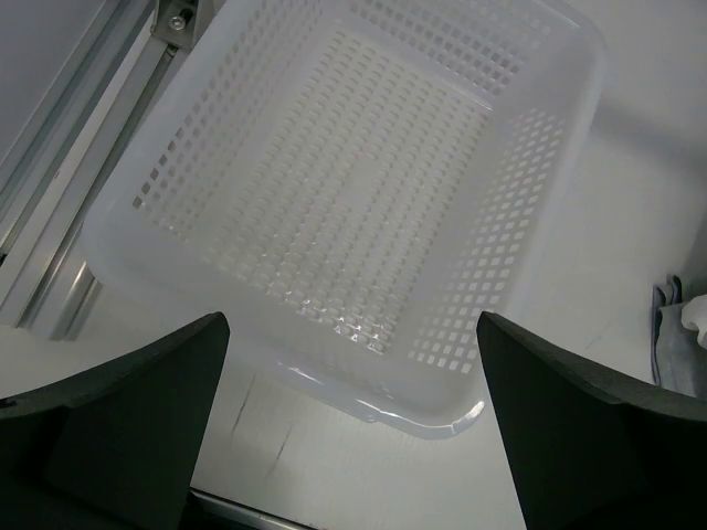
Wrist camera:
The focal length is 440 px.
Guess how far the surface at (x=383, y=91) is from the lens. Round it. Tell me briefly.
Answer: It's 0.40 meters away.
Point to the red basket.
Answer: I can't see the red basket here.
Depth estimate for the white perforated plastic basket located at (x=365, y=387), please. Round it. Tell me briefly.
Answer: Somewhere near 0.27 meters.
